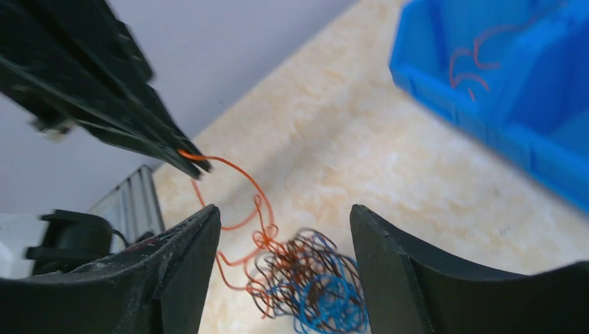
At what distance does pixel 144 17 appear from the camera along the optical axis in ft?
1.69

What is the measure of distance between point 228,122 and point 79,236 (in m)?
0.33

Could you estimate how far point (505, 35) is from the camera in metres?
0.38

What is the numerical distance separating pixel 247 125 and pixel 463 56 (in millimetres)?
350

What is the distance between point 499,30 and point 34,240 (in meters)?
0.58

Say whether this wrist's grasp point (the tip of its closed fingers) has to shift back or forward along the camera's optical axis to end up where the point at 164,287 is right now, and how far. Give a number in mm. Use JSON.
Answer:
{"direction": "back", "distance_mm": 65}

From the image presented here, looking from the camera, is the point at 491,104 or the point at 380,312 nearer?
the point at 380,312

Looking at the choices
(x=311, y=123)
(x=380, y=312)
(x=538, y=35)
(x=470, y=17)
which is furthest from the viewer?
(x=311, y=123)

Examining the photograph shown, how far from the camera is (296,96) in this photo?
52.8cm

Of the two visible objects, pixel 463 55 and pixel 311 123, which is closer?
pixel 463 55

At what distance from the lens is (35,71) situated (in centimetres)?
13.1

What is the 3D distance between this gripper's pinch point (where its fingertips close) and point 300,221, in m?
0.22

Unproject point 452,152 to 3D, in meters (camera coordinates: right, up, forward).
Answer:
(0.170, 0.018, 0.322)

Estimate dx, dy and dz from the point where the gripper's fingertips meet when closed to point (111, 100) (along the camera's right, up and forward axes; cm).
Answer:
(-9.1, 5.6, 0.5)

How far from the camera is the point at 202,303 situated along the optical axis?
0.12 meters

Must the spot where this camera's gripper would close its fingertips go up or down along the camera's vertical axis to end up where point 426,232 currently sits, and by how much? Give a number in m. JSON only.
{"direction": "down", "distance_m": 0.040}

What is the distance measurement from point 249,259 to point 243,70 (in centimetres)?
42.7

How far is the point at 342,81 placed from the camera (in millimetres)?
490

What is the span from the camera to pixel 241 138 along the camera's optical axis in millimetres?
531

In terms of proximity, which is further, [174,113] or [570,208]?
[174,113]

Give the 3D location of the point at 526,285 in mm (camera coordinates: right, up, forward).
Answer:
(33, -17, 42)

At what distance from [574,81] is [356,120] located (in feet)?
0.74

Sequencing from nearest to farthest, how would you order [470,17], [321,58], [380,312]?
[380,312] → [470,17] → [321,58]

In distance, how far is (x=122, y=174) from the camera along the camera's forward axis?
0.63m

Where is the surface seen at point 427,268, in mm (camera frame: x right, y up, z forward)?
(32, -24, 72)

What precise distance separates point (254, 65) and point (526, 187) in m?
0.54

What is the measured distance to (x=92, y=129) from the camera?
190 mm
